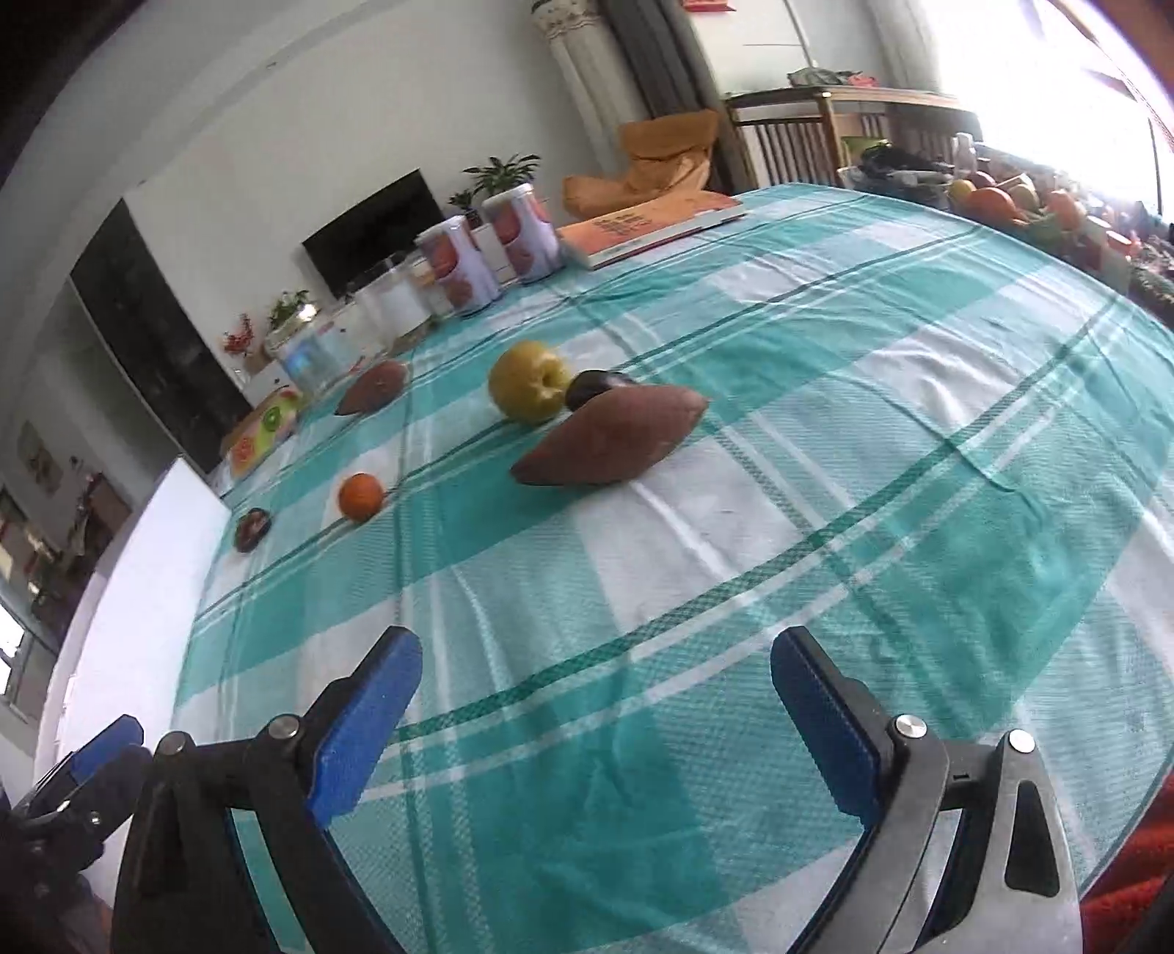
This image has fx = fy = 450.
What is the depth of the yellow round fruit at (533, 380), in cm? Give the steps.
Actual span ≈ 4.6 cm
Opposite edges: (500, 409), (560, 357)
Apparent span = √((560 − 500)² + (409 − 357)²) = 79 px
Depth = focal length × actual span / apparent span = 450 × 4.6 / 79 = 26.2 cm
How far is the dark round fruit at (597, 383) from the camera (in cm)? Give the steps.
Actual span ≈ 3.2 cm
Opposite edges: (564, 397), (622, 373)
Apparent span = √((622 − 564)² + (397 − 373)²) = 63 px
Depth = focal length × actual span / apparent span = 450 × 3.2 / 63 = 22.9 cm
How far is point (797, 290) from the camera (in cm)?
27.9
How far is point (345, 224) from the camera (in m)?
2.060
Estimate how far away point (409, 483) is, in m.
0.278
